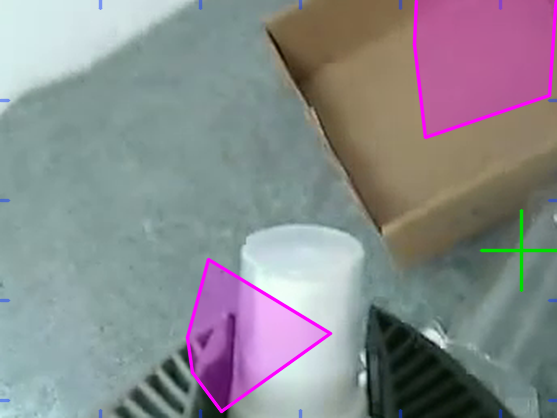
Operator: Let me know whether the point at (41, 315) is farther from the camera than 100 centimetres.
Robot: no
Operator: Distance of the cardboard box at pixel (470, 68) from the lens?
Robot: 44.0 centimetres
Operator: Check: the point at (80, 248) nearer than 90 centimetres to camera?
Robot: yes
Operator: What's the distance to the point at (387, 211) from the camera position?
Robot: 41.2 centimetres
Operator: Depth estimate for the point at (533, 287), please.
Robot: 35.7 centimetres
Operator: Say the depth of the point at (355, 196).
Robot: 41.1 centimetres
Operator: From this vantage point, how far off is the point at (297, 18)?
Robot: 45.3 centimetres
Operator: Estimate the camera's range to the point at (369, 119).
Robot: 44.6 centimetres
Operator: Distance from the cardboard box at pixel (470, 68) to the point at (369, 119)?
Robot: 6.7 centimetres
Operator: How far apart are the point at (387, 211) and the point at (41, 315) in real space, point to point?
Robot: 22.1 centimetres
